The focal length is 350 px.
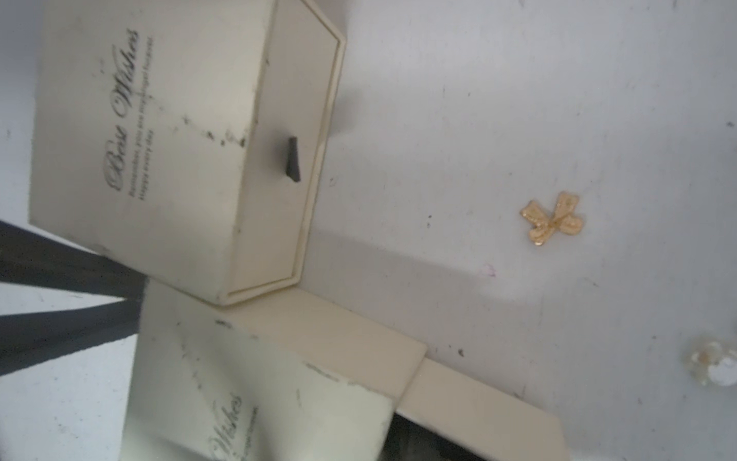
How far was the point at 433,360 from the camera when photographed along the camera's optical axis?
11.0 centimetres

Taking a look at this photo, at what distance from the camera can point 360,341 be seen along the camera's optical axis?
0.102 meters

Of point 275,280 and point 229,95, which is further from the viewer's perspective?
point 275,280

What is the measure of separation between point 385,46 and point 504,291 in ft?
0.262

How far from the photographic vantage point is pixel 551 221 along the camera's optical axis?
0.098 meters

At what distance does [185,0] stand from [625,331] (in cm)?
14.6

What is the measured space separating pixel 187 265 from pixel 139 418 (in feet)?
0.163

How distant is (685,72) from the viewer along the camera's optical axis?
8.8 cm

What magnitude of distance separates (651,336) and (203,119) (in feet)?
0.438

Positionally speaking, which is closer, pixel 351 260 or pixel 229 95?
pixel 229 95

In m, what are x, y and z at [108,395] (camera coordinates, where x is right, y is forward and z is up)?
(-0.117, 0.155, -0.069)

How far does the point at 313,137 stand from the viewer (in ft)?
0.379

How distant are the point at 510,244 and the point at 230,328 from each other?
0.083 m

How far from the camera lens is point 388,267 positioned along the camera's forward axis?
114 millimetres

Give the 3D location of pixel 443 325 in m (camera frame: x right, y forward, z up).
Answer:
(0.024, 0.109, -0.028)

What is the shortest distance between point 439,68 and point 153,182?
3.53 inches

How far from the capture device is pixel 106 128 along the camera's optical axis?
10.4cm

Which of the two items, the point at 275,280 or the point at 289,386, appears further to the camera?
the point at 275,280

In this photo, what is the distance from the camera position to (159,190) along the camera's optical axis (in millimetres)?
99

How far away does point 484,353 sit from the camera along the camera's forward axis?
4.17 inches

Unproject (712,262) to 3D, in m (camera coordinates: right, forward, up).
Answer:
(0.090, 0.088, -0.008)
